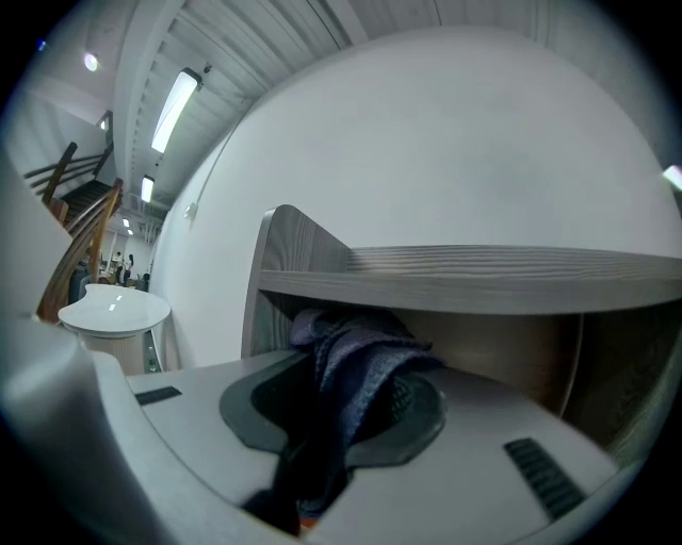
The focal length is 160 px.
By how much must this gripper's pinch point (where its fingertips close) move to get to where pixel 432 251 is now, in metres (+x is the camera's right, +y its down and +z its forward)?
(0.111, -0.071, 0.057)

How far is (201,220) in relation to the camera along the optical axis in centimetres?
63.3

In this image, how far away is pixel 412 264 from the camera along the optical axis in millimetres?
169

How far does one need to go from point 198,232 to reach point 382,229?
0.837m

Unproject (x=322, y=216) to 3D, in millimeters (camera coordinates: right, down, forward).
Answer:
(-27, -88, 267)

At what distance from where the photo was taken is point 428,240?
18.1 centimetres

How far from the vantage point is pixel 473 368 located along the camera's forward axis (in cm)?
12.5

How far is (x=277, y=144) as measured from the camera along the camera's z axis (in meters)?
0.427

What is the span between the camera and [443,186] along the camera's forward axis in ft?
0.597

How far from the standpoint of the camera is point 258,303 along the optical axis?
93 millimetres

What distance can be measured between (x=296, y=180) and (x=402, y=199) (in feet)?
0.783

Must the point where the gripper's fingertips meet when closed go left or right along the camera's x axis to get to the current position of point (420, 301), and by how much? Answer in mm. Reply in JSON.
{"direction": "right", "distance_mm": 35}

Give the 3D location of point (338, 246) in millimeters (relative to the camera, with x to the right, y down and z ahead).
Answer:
(0, -25, 183)

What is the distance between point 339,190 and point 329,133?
0.193 meters

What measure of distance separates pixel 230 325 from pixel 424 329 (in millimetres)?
409

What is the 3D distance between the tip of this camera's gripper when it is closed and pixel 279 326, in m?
0.037

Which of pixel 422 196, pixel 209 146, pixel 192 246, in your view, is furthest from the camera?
pixel 209 146

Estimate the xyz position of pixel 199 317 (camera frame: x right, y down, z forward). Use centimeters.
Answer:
(-48.1, 17.3, 44.5)

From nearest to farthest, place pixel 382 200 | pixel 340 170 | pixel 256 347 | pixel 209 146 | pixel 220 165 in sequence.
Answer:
pixel 256 347 < pixel 382 200 < pixel 340 170 < pixel 220 165 < pixel 209 146

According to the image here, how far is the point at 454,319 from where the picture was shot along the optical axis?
14.7cm

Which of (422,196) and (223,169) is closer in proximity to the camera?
(422,196)

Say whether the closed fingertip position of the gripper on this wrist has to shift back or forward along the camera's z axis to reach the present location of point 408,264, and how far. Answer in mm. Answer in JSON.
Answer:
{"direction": "forward", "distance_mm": 65}

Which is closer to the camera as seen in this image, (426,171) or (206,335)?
(426,171)

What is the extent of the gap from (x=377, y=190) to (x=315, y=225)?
5.51 inches

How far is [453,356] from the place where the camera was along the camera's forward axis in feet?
0.456

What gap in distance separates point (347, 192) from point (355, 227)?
0.070 meters

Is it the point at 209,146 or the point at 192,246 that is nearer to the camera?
the point at 192,246
